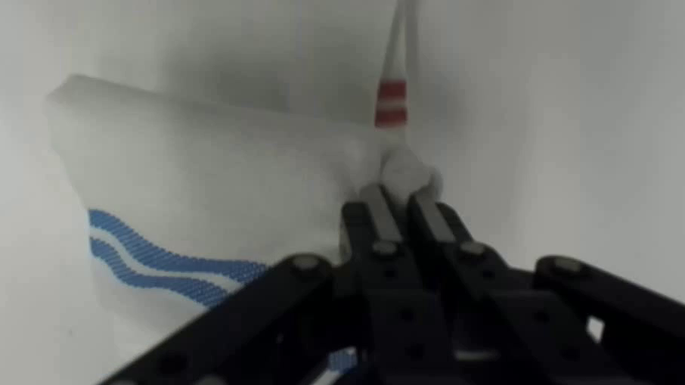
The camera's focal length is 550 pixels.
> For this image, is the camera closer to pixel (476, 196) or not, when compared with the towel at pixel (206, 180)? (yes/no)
No
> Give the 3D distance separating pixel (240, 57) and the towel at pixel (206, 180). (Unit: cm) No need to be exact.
9 cm
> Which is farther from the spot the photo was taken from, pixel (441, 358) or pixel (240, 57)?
Pixel (240, 57)
